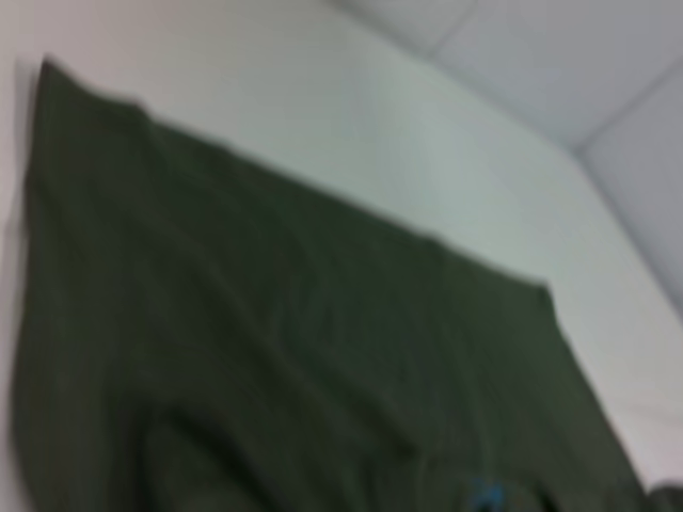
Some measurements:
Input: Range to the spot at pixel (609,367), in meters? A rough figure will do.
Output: 0.65 m.
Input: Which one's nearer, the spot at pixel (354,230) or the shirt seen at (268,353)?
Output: The shirt seen at (268,353).
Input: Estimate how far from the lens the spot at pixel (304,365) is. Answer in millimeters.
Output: 369 mm.
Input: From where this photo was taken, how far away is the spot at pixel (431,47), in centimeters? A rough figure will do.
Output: 92 cm.
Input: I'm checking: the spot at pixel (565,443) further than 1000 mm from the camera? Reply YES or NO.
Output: NO.
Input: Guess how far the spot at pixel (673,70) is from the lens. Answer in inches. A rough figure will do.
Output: 41 in.
